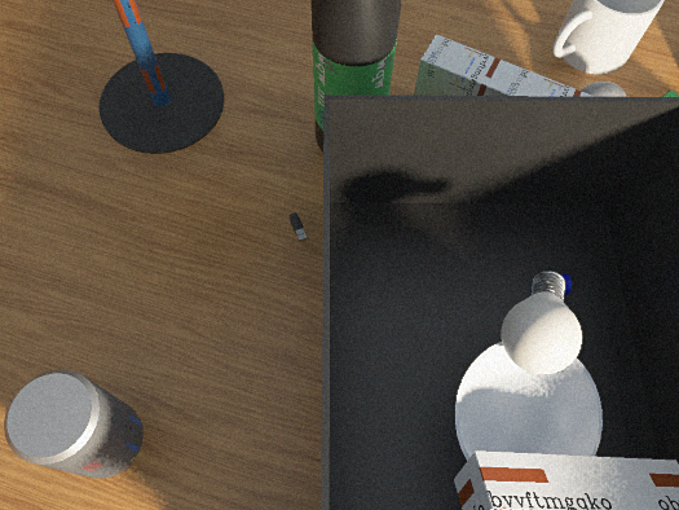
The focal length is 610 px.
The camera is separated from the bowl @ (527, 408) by 508 mm.
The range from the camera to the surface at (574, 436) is 502 mm.
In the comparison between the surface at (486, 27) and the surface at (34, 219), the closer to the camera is the surface at (34, 219).
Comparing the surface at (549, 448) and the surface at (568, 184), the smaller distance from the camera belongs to the surface at (549, 448).
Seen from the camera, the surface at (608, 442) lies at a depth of 542 mm.
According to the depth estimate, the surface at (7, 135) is 671 mm from the camera.
